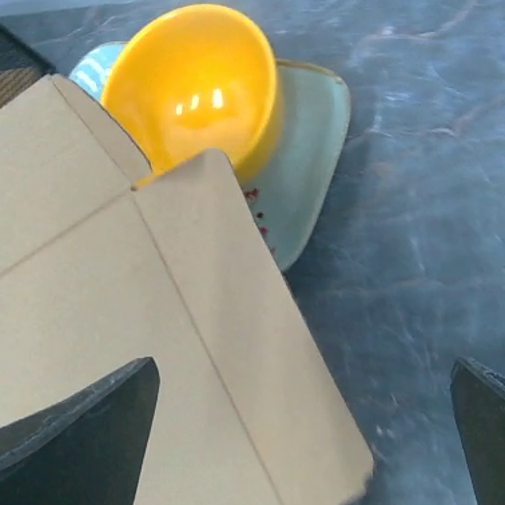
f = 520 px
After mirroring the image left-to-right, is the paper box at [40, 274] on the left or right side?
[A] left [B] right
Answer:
B
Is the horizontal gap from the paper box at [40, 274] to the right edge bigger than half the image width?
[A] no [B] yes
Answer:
B
